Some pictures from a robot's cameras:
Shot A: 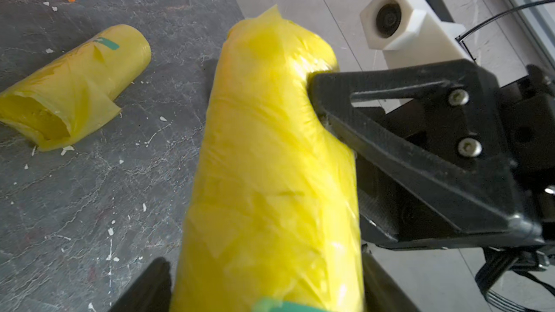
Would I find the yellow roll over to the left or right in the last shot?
left
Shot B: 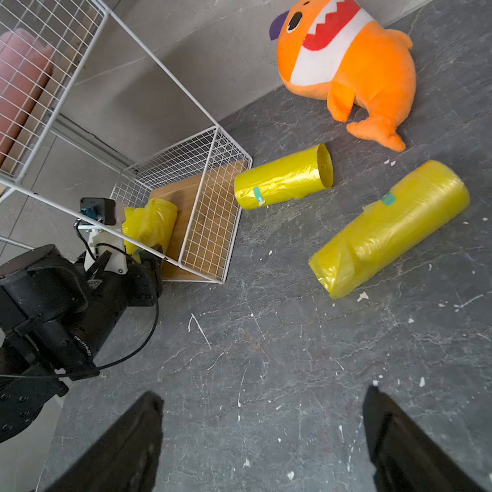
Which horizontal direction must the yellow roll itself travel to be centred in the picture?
left
